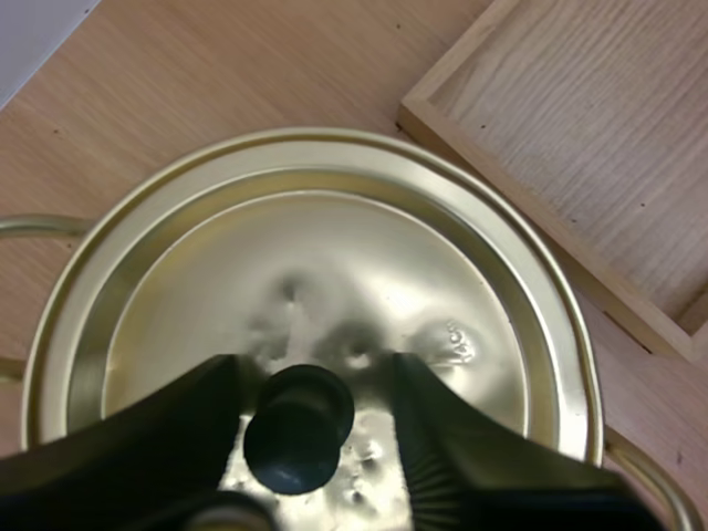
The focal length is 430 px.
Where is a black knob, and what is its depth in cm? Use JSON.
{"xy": [299, 429], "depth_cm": 10.4}
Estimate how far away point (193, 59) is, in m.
0.206
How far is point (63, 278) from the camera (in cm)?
12.9
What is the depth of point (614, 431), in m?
0.196
